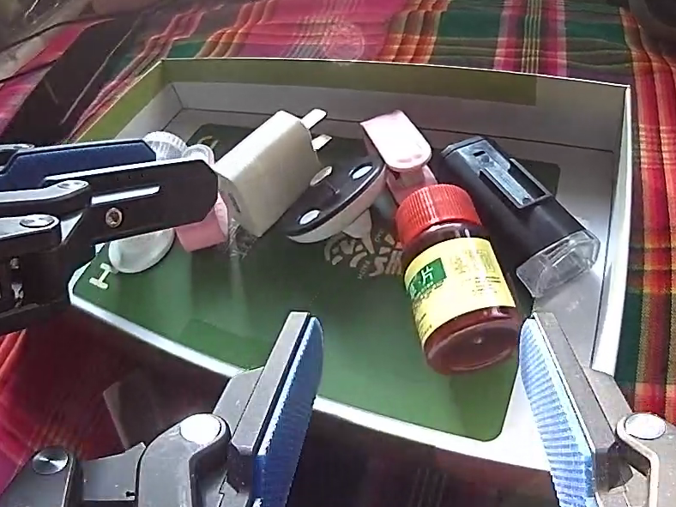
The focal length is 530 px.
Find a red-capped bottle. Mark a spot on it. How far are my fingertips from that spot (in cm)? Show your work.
Where the fingertips would meet: at (421, 339), depth ≈ 12.9 cm
Red-capped bottle: at (465, 312), depth ≈ 13.9 cm
Ahead = object depth - fingertip depth = 13.9 - 12.9 = 1.0 cm
Right of the fingertips ≈ 1.2 cm
Down from the fingertips ≈ -0.5 cm
Straight-line distance = √(ahead² + right² + down²) = √(1.0² + 1.2² + (-0.5)²) = 1.6 cm
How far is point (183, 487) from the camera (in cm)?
6.2
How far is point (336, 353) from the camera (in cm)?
16.9
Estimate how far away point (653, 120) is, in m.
0.229
